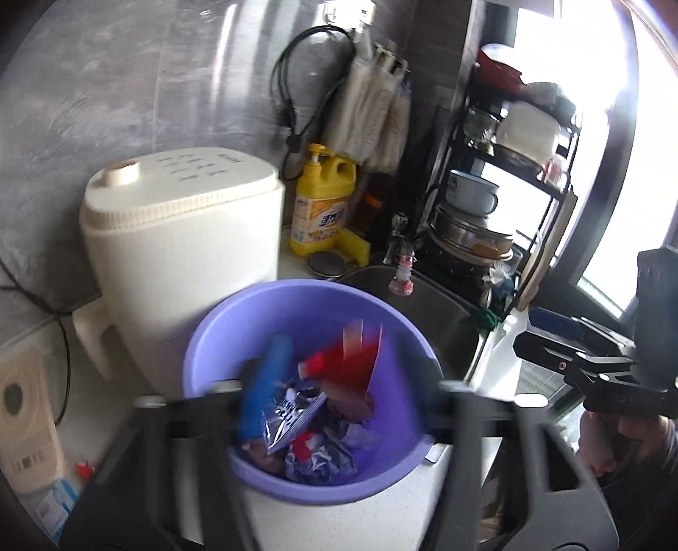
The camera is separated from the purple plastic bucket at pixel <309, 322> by 0.265 metres.
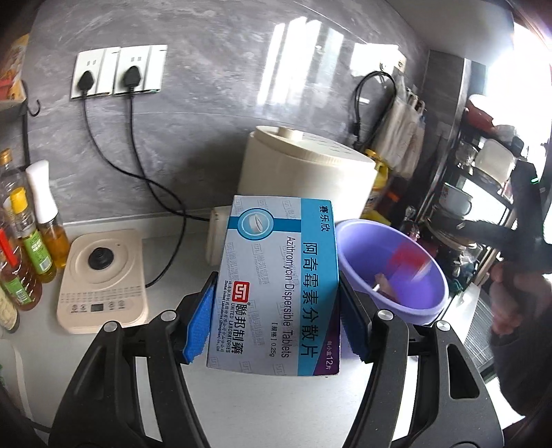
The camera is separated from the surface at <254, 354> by 0.085 metres.
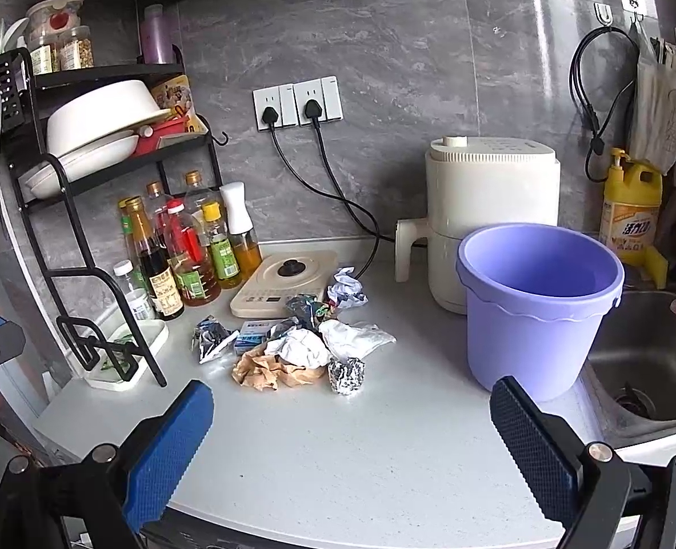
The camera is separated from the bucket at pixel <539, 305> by 0.270 metres.
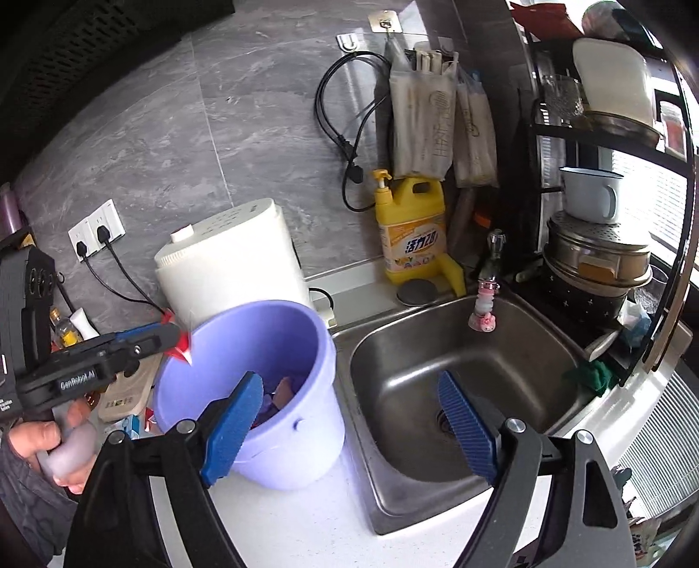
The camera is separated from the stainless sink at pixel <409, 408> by 0.495 metres.
